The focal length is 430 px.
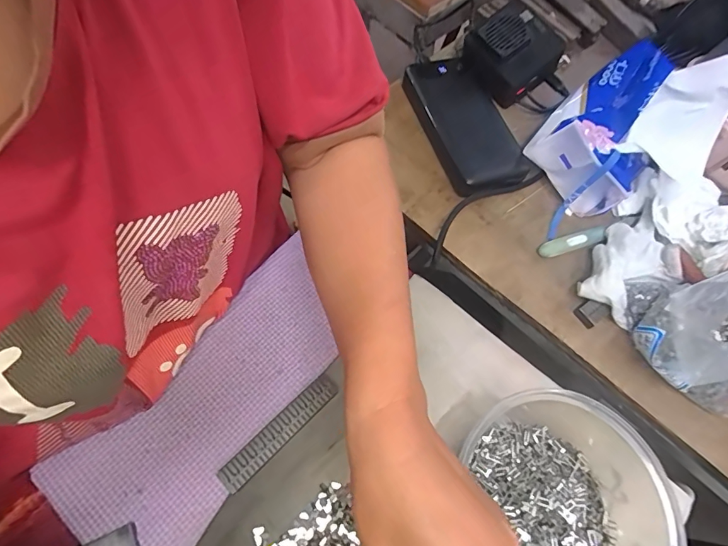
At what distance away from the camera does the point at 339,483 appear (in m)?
0.311

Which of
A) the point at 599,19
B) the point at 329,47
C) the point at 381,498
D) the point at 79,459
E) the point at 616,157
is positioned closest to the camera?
the point at 381,498

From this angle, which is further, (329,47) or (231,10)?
(329,47)

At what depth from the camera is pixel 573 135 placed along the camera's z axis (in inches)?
14.20

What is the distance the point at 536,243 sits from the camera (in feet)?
1.260

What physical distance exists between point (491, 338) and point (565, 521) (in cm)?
15.0

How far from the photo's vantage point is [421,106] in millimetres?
429

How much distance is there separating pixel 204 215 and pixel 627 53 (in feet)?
1.354

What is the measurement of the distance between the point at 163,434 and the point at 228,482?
0.062 m

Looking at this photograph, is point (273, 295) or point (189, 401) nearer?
point (189, 401)

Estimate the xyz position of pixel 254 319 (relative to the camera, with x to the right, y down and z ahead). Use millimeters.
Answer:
(-91, 40, 361)

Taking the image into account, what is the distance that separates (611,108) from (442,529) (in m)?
0.380

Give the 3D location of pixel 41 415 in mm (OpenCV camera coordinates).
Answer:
(-167, 74, 225)

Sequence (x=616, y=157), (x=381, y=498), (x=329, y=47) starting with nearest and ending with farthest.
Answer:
1. (x=381, y=498)
2. (x=329, y=47)
3. (x=616, y=157)

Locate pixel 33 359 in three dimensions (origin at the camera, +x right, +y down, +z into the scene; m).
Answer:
(-0.152, 0.040, 0.200)

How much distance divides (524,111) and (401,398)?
0.365m

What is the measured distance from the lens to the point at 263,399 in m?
0.334

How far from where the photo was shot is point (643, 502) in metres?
0.335

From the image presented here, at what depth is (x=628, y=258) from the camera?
1.157 ft

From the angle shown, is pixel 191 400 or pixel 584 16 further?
pixel 584 16

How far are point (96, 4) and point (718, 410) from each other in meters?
0.462

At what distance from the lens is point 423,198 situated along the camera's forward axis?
401 millimetres

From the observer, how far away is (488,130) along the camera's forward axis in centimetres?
40.8
